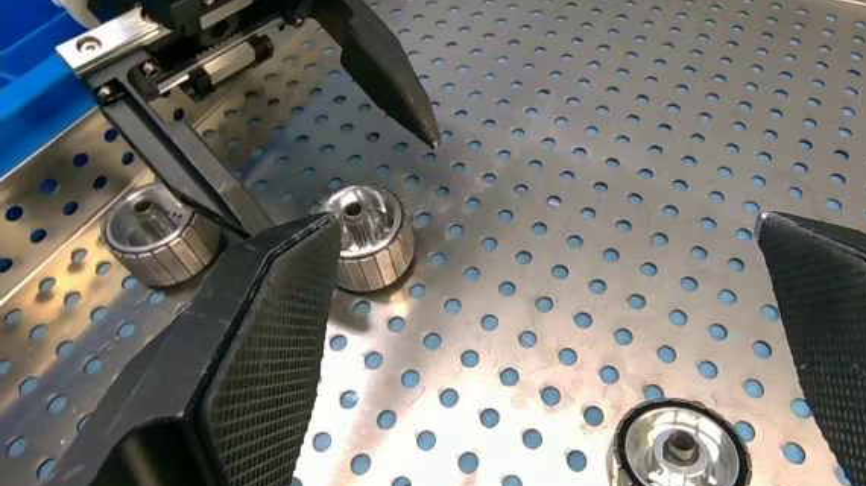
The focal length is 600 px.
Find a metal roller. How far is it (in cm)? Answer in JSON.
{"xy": [679, 459], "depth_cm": 16.2}
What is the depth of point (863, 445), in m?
0.073
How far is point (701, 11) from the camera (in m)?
0.327
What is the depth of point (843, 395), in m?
0.078
